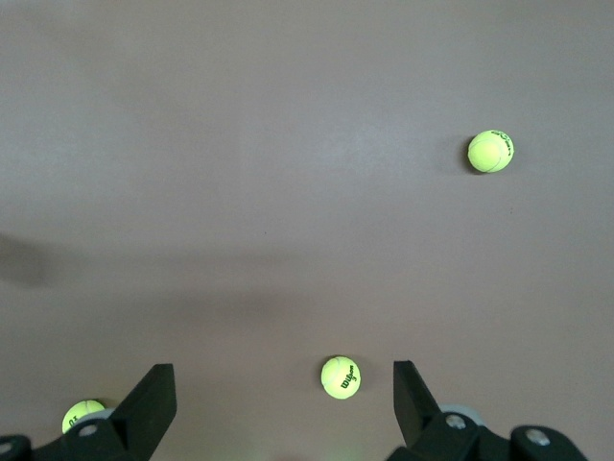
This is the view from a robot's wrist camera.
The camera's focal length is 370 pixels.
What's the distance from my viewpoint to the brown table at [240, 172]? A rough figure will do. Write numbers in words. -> Sixty-three centimetres
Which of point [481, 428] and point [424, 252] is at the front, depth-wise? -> Point [481, 428]
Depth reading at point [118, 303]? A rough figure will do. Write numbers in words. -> Sixty-six centimetres
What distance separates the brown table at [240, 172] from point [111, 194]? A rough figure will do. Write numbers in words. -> Twenty-three centimetres
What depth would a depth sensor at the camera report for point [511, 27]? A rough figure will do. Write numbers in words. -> Sixty centimetres
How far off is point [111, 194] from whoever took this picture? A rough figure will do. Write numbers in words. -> Sixty-four centimetres
